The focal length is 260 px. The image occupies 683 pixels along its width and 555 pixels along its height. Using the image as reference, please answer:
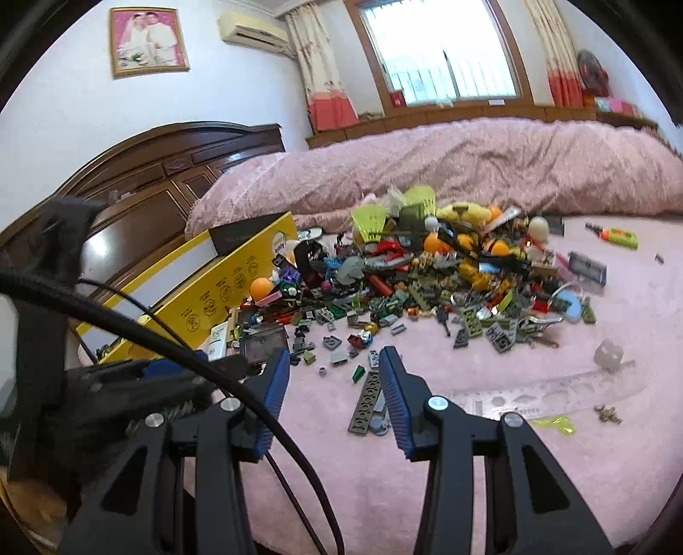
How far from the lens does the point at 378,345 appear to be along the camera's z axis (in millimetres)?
268

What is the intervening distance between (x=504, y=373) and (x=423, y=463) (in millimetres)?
106

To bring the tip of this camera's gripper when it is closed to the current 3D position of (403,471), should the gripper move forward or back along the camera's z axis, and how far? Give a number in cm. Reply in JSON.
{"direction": "forward", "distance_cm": 2.1}

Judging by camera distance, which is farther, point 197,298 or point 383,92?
point 383,92

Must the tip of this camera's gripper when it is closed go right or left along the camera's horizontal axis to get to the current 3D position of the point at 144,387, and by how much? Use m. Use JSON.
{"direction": "left", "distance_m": 0.085}

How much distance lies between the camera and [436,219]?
395mm

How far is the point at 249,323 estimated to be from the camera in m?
0.360

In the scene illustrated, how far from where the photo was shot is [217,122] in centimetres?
127.4

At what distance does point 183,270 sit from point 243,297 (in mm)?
331

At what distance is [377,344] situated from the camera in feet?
0.881

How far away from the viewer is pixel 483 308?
9.95 inches

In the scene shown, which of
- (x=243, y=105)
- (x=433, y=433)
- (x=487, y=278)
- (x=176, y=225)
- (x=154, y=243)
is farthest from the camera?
(x=243, y=105)

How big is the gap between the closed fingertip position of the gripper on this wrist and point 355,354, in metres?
0.139

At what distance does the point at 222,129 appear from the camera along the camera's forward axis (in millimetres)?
1338

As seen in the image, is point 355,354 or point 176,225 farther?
point 176,225

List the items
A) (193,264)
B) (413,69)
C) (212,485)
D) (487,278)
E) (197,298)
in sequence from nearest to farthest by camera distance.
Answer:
(212,485)
(487,278)
(197,298)
(193,264)
(413,69)

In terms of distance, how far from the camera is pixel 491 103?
1.591 metres

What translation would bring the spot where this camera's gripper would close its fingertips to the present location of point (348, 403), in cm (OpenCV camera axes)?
(1.1, 6.7, 8.8)

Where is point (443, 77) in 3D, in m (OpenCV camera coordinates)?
(1.139, -2.178, 1.896)

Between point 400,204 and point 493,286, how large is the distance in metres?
0.248

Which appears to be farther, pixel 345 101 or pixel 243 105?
pixel 345 101

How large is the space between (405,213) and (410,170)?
19.2cm

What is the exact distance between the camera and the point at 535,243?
33.5cm

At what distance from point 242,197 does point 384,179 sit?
51.1 centimetres

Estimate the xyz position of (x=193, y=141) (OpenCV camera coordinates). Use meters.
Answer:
(-0.804, -0.826, 1.175)

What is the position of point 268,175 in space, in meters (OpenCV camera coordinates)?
(-0.244, -0.412, 0.890)

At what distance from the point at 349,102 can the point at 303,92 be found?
1.941 ft
